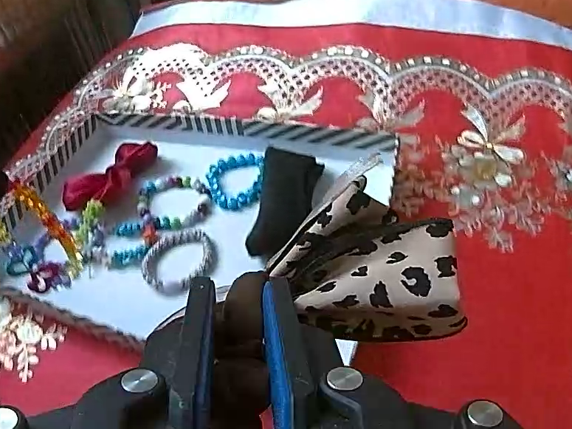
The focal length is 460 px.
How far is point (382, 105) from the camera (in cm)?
43.8
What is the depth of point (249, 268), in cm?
34.2
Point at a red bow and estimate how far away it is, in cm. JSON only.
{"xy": [133, 156], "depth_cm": 43.4}
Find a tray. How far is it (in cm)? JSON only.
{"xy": [112, 303], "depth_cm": 34.4}
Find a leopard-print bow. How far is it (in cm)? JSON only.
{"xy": [370, 277], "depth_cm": 12.4}
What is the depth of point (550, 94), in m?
0.374
